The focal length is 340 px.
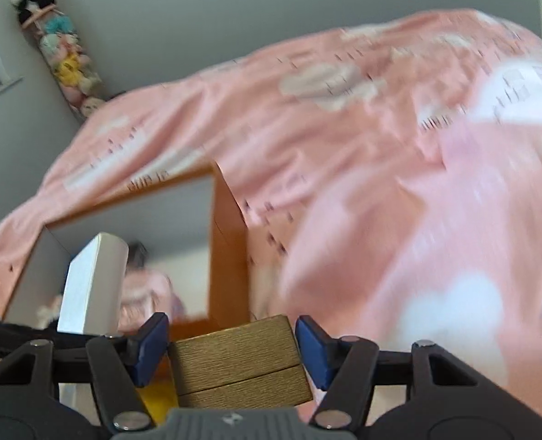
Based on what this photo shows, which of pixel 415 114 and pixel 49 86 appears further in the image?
pixel 49 86

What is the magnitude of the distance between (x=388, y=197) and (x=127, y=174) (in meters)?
0.498

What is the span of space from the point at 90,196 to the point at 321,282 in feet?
1.679

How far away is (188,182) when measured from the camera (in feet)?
1.390

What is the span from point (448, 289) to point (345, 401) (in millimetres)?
157

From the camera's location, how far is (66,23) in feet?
5.340

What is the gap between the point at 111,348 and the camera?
8.1cm

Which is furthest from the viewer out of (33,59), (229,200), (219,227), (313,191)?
(33,59)

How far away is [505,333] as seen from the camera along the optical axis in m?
0.131

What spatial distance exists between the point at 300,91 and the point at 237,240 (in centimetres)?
37.6

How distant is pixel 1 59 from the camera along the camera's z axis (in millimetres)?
1376

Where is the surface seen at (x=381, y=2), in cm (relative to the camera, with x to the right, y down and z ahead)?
(68.7, -128.7, 166.2)

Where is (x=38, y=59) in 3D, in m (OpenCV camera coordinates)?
(-1.465, -1.091, 1.676)

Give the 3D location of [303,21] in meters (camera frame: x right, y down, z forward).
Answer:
(0.219, -1.170, 1.781)

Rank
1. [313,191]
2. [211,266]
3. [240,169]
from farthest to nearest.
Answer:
[240,169] > [313,191] > [211,266]

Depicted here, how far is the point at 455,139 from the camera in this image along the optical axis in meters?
0.340

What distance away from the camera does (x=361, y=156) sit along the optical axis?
1.660ft

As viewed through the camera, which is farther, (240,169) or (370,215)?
(240,169)

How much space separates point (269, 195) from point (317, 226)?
0.696 feet

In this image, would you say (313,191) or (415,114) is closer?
(313,191)

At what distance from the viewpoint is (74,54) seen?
5.651 feet

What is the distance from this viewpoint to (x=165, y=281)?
1.275ft

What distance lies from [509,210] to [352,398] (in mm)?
165
